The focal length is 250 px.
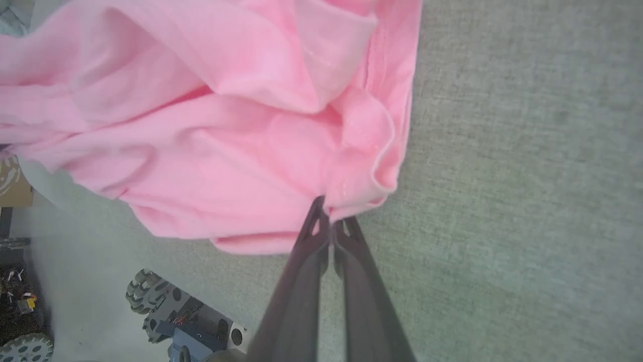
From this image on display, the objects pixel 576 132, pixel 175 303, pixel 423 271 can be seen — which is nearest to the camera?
pixel 576 132

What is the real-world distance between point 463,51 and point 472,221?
6.5cm

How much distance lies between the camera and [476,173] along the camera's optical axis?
9.5 cm

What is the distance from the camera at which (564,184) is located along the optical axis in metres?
0.08

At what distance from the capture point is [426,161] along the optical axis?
0.335 ft

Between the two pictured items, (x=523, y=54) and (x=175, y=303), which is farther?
(x=175, y=303)

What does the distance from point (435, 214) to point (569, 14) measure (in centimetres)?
8.2

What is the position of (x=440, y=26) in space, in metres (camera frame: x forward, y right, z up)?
(0.092, 0.046, 0.059)

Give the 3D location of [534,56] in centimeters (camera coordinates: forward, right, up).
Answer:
(8.1, 7.3, 4.2)

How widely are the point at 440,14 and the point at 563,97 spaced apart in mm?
52

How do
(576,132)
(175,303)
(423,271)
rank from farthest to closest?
(175,303) > (423,271) > (576,132)

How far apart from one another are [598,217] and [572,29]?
0.208ft

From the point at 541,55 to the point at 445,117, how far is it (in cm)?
3.5

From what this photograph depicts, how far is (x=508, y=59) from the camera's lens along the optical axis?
0.09 metres

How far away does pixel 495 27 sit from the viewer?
8.6 cm

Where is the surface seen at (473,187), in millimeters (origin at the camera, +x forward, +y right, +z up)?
(96, 60, -3)

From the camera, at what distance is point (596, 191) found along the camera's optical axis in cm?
7.9

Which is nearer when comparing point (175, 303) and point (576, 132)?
point (576, 132)

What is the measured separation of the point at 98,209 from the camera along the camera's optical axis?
0.24 m

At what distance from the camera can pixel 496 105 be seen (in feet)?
0.29

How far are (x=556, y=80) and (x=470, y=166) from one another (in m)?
0.04

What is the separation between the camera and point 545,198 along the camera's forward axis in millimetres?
86

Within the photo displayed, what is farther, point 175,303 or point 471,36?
point 175,303
